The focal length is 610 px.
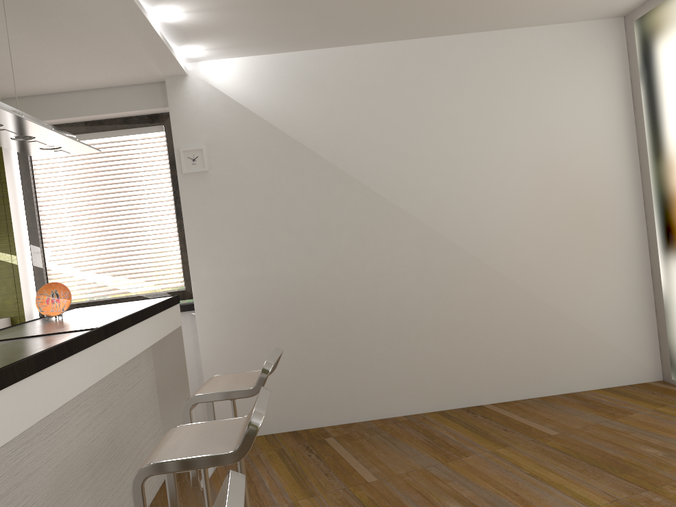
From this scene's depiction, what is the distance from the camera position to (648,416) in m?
3.88

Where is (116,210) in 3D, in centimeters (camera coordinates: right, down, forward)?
(-170, -33, 467)

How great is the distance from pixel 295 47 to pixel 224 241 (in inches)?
58.1

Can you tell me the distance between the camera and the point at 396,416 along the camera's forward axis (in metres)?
4.51

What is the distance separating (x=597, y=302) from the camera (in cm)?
457

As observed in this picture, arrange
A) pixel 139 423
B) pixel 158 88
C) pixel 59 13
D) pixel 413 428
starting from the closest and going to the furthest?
pixel 59 13
pixel 139 423
pixel 413 428
pixel 158 88

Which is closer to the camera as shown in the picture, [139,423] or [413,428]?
[139,423]

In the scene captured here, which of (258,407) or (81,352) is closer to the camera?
(258,407)

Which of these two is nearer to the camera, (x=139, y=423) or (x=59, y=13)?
(x=59, y=13)

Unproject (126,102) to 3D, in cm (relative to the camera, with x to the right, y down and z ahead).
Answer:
(-155, -111, 447)

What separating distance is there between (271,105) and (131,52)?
1.03 m

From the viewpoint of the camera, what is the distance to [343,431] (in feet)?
14.1

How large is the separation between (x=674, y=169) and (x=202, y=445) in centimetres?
364

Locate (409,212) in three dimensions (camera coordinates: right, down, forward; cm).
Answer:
(53, -30, 448)

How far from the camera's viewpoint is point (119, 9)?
311 centimetres

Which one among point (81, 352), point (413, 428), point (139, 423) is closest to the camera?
point (81, 352)

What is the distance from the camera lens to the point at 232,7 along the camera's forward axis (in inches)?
137

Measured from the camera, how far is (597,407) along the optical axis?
416cm

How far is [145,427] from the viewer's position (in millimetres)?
3537

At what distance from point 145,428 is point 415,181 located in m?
2.48

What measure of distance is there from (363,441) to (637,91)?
3.22 meters

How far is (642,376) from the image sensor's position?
460cm

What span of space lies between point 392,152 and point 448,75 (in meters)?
0.70
